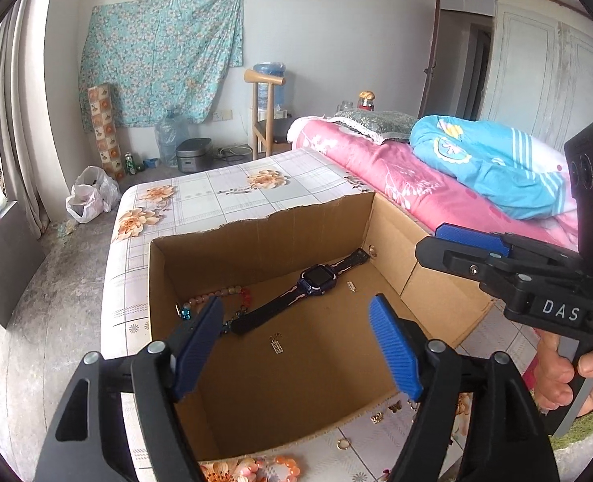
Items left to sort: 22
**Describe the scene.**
An open cardboard box holding a dark watch and beaded jewelry sits on a table with a checked floral cloth, with more small jewelry scattered nearby. Black grippers with blue pads are in the foreground. Behind the table are a bed with pink and blue bedding, a wooden chair and a teal floral cloth hung on the wall.

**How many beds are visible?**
There is one bed visible.

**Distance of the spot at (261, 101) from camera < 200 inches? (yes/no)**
yes

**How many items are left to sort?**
22 items

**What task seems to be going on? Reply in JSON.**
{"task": "sorting jewelry and accessories using a cardboard box"}

